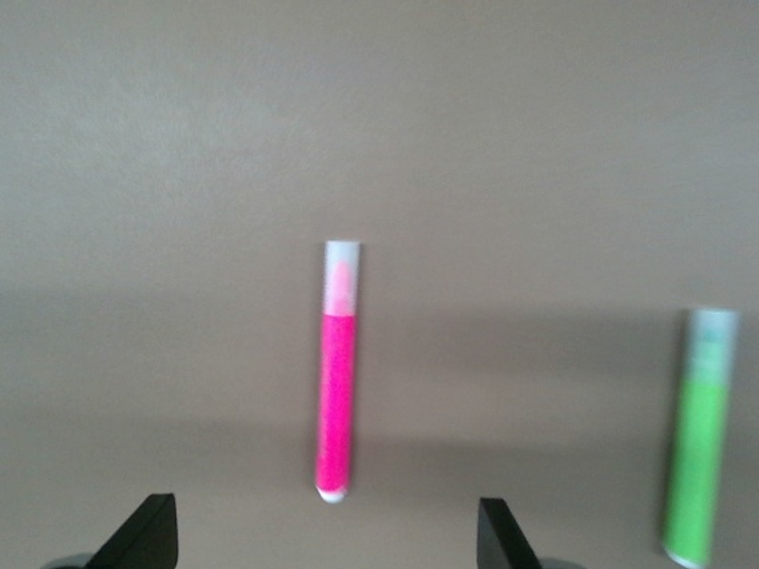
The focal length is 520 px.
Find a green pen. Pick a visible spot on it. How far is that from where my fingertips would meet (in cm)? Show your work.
Where the fingertips would meet: at (332, 510), depth ≈ 16.4 cm
Green pen: at (700, 442), depth ≈ 24.9 cm
Forward = object depth − fingertip depth = 24.9 − 16.4 = 8.5 cm
Right of the fingertips ≈ 17.3 cm
Down from the fingertips ≈ -0.1 cm
Straight-line distance = √(forward² + right² + down²) = √(8.5² + 17.3² + (-0.1)²) = 19.3 cm
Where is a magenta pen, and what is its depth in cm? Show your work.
Location: (338, 388)
Edges: (330, 502), (343, 241)
Size in pixels = √((343 − 330)² + (502 − 241)²) = 261 px
True size ≈ 13.4 cm
Distance = focal length × true size / size in pixels = 520 × 13.4 / 261 = 26.7 cm
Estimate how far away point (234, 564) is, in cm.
28.6
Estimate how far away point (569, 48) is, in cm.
23.1
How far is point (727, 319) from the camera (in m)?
0.24
